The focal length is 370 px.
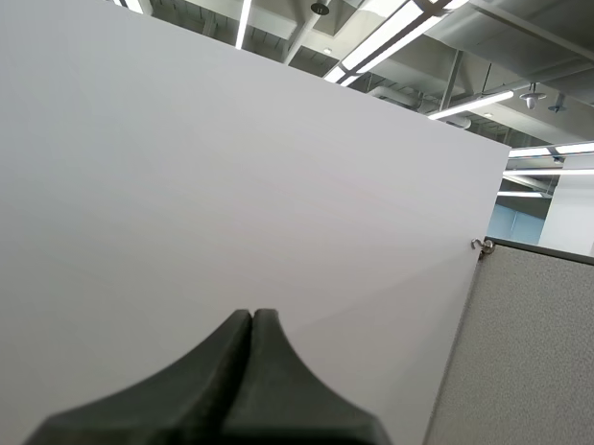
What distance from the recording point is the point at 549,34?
2.16 metres

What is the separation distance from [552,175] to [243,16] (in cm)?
446.3

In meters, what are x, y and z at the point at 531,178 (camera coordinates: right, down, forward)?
(3.241, -0.606, 5.104)

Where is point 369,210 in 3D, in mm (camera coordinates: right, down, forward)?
(101, -17, 517)

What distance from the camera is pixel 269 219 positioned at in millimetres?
488

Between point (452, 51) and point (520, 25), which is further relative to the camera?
point (452, 51)

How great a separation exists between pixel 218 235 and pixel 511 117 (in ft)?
13.84

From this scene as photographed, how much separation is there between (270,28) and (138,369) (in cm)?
389.9

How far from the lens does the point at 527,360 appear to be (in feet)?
1.50

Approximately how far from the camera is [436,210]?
21.22 inches

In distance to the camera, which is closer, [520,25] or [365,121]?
[365,121]

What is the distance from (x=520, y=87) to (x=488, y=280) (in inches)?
120.23

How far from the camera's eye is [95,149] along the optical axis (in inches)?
17.13

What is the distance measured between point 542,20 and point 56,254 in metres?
2.61

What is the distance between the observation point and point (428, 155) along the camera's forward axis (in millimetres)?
526

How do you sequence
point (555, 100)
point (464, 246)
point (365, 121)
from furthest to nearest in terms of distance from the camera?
point (555, 100) > point (464, 246) > point (365, 121)

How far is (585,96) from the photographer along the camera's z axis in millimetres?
2668

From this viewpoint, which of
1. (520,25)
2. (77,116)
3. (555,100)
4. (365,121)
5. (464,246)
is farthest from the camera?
(555,100)

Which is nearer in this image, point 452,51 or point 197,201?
point 197,201

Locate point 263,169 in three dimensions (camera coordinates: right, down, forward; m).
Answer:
(-0.043, -0.069, 0.479)

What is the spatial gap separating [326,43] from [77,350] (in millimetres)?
3905

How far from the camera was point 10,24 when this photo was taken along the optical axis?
40.6 cm

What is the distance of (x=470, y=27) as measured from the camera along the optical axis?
2275 millimetres
